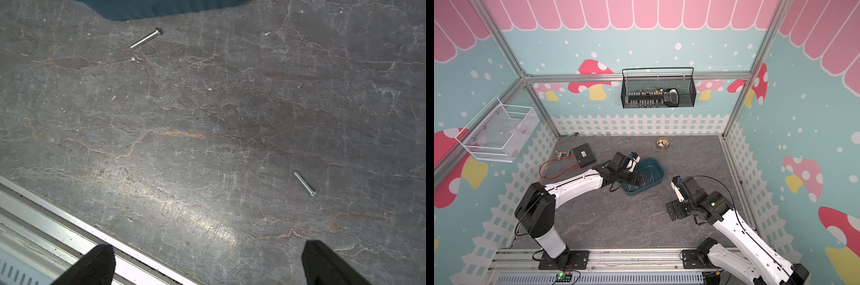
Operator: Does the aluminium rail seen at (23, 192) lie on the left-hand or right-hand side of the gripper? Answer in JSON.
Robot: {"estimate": "left"}
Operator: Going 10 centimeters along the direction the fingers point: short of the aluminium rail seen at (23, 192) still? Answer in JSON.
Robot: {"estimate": true}
